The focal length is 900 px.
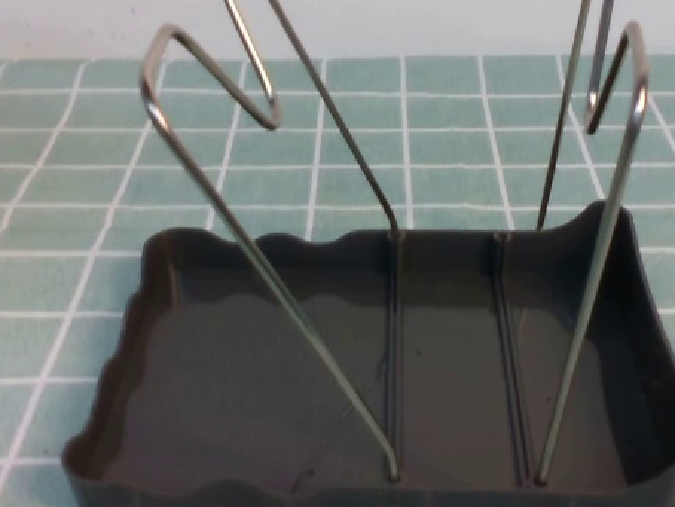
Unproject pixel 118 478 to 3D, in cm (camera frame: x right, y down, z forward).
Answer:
(-7.7, 7.9, 32.1)

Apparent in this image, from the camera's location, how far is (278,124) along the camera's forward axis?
517 mm

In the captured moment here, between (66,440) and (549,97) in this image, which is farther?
(549,97)

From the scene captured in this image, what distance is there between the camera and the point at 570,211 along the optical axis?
1.507 ft

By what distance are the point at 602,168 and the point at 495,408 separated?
196mm

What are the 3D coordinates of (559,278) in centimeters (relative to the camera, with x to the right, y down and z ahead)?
(10.1, 1.1, 40.6)

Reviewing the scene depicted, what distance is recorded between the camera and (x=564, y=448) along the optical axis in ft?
1.076

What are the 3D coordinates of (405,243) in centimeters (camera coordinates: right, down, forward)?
(3.0, -0.5, 40.5)

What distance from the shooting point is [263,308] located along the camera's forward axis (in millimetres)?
394

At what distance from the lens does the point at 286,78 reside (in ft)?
1.912

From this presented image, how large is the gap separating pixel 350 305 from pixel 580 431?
11.5cm

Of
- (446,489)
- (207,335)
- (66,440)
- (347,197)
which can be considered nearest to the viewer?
(446,489)

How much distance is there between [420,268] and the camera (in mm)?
408

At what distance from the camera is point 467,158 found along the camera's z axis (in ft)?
1.626

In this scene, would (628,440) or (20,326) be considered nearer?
(628,440)

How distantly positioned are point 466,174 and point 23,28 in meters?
0.310

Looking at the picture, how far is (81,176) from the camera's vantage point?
49.1 cm

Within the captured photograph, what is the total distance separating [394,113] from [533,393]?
233 mm

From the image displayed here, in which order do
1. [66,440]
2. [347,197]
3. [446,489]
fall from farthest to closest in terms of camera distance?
[347,197]
[66,440]
[446,489]

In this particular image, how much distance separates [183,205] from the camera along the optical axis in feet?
1.528

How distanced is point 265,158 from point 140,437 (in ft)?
0.689

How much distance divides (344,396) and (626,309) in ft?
0.415
